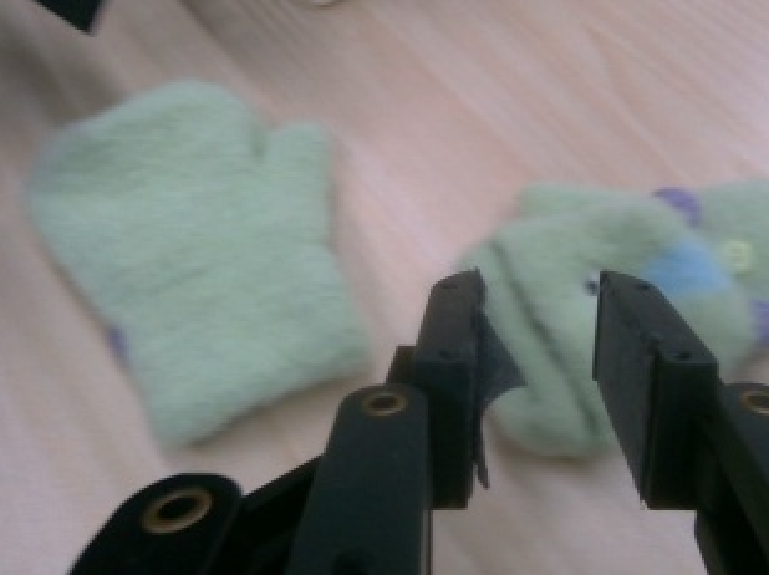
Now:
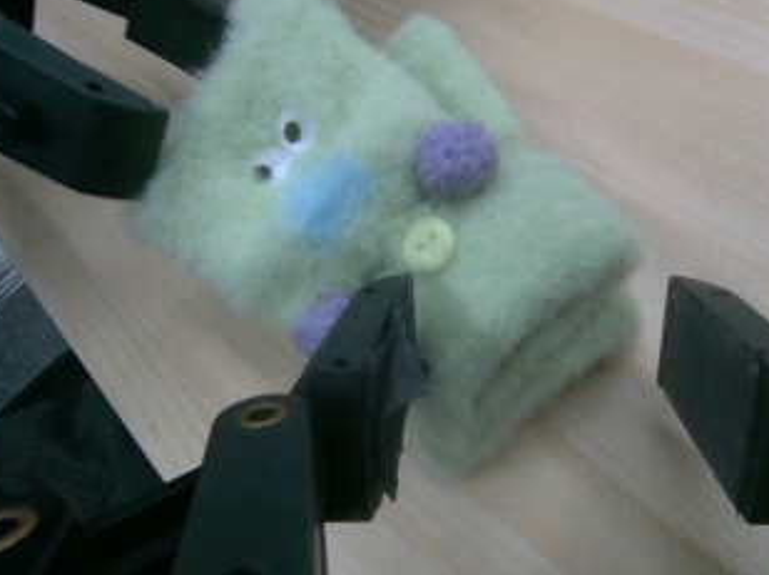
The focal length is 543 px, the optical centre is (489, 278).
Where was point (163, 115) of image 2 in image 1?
moved
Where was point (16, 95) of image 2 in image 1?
moved
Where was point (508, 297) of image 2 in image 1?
moved
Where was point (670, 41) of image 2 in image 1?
[494, 135]
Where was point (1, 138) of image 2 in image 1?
moved
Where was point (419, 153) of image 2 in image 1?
moved
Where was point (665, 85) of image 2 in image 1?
[475, 171]
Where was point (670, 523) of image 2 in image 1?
hidden
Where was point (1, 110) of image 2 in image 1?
moved
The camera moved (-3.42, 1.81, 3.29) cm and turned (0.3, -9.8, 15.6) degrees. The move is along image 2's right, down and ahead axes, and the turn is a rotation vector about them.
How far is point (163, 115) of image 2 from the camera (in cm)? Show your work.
In image 1: it moved, so can't triangulate
Estimated depth ≈ 10.7 cm
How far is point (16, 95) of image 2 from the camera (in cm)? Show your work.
In image 1: it moved, so can't triangulate
Estimated depth ≈ 9.8 cm
